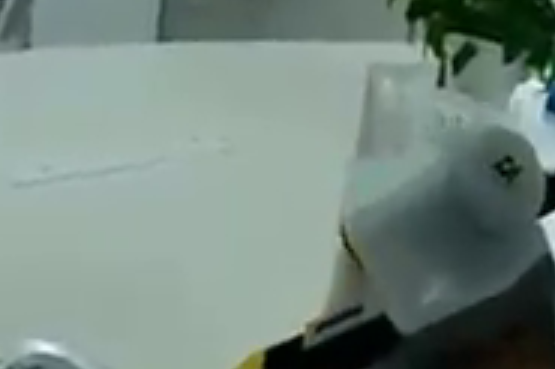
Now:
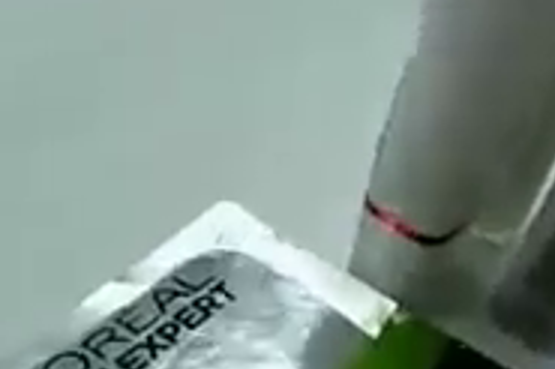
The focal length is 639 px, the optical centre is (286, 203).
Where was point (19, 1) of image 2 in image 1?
[144, 220]
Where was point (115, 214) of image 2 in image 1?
[206, 335]
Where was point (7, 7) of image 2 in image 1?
[137, 223]
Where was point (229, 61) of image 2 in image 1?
[269, 265]
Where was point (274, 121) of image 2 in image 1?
[291, 298]
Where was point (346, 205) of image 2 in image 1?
hidden
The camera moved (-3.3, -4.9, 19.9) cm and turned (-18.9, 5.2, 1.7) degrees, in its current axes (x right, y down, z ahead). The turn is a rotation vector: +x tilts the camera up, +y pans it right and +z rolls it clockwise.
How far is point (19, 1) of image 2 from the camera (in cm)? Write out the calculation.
Match in image 1: (144, 220)
Lens distortion: too large to triangulate
Depth by eye ~ 29.2 cm
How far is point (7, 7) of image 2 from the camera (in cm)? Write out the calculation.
Match in image 1: (137, 223)
Lens distortion: too large to triangulate
Depth by eye ~ 28.5 cm
